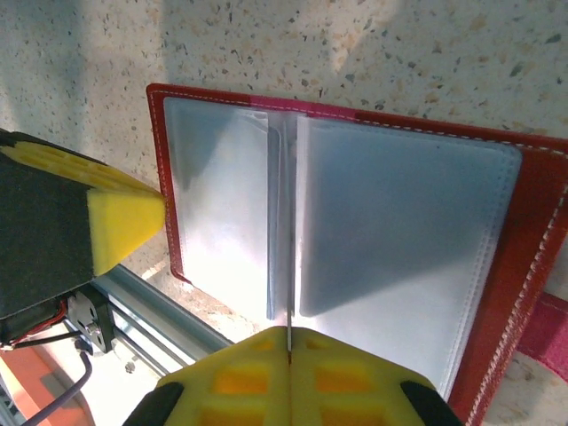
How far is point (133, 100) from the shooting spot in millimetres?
175

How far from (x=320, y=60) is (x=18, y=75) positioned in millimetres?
254

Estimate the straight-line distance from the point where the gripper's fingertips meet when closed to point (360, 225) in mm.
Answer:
42

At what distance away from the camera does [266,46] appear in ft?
0.387

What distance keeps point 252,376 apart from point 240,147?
82mm

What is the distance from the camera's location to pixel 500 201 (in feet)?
0.279

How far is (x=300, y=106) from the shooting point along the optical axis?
0.377 feet

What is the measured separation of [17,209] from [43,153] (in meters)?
0.037

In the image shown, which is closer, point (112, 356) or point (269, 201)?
point (269, 201)

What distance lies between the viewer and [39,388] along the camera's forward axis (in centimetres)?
55.4

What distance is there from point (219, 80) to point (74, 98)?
0.130 meters

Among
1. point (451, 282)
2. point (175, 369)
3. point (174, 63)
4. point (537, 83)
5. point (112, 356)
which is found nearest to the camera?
point (537, 83)

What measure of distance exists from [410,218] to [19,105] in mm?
306

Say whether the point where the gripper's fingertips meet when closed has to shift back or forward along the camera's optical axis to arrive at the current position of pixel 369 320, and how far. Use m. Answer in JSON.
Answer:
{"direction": "forward", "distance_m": 0.028}

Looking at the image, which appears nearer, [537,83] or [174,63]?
[537,83]

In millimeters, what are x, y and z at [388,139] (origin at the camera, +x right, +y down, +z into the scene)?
(28, -21, 95)

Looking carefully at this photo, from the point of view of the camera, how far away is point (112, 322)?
31.7 cm

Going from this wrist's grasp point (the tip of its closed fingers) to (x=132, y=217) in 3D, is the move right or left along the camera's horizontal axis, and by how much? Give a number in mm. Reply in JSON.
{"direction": "left", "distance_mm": 65}

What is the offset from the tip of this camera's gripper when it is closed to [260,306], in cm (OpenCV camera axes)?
(-1.2, 0.6, 6.2)

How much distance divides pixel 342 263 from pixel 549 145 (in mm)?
66

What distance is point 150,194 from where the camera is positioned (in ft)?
0.498

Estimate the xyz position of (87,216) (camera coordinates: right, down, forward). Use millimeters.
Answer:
(-73, 0, 128)

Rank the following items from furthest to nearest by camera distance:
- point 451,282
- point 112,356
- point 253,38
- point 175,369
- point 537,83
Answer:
point 112,356 > point 175,369 > point 253,38 > point 451,282 > point 537,83

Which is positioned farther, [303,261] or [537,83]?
[303,261]

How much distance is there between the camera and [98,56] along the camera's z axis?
0.180 meters

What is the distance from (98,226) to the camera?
0.130m

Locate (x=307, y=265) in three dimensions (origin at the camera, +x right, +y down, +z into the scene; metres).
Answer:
(0.008, 0.018, 0.128)
